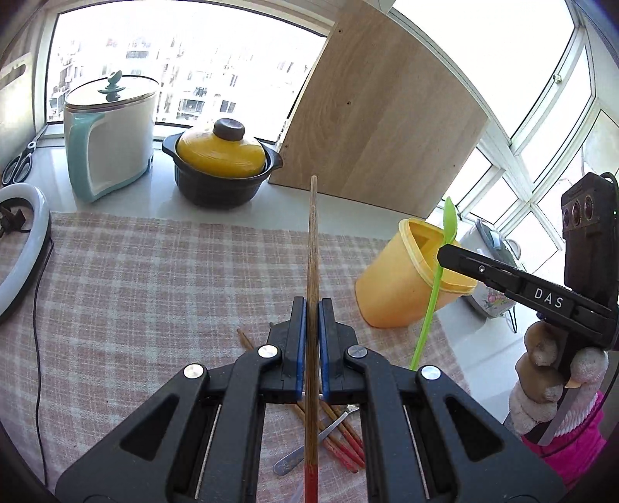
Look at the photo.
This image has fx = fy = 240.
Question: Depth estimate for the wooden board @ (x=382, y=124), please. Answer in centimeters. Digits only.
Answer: 43.7

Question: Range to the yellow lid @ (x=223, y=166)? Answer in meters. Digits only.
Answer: 0.299

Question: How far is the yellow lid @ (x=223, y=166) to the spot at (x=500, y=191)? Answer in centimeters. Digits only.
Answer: 146.5

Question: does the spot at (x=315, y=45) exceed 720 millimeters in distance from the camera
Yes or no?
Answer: no

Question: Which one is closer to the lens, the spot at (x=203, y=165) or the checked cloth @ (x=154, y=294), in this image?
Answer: checked cloth @ (x=154, y=294)

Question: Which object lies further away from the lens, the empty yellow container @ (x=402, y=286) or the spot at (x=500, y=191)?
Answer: spot at (x=500, y=191)

